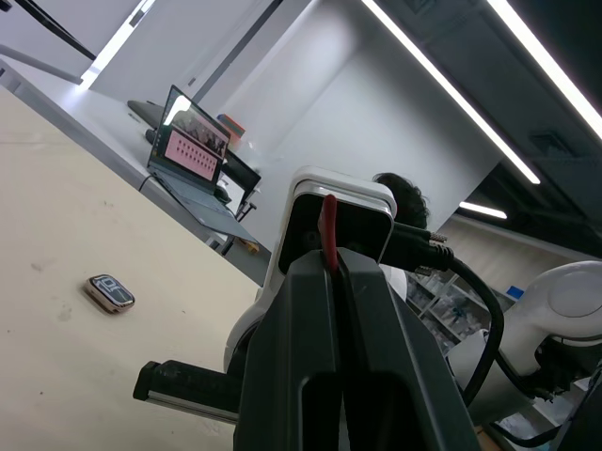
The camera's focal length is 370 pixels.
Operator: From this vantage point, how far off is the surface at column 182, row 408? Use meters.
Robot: Close to 0.143 meters.
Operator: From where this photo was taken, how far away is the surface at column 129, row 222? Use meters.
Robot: About 0.509 meters.
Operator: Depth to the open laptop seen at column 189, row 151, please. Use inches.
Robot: 44.9 inches from the camera.
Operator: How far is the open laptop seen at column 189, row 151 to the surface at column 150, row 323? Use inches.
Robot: They're about 34.7 inches apart.
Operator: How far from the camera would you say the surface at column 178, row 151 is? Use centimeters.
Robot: The depth is 108.5 centimeters.
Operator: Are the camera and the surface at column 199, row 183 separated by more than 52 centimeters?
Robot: yes
